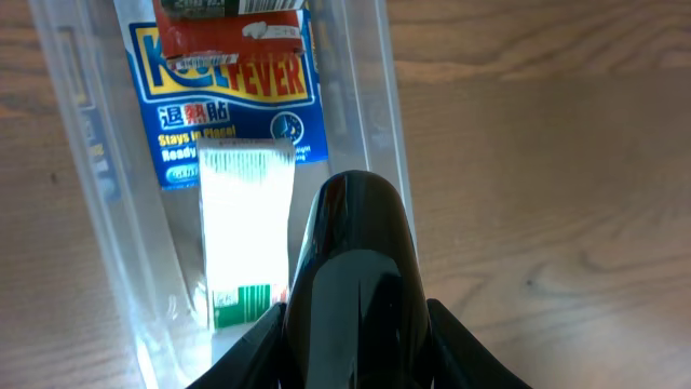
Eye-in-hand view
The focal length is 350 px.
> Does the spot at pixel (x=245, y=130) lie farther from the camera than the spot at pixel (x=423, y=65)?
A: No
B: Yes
A: No
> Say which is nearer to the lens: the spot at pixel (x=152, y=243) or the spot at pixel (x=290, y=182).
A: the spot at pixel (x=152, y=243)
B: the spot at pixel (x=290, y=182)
B: the spot at pixel (x=290, y=182)
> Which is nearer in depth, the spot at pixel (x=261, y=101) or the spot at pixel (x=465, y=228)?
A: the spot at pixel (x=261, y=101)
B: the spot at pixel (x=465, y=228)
A: the spot at pixel (x=261, y=101)
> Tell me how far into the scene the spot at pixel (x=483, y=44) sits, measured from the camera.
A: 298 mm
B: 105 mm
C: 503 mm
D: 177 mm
A: 298 mm
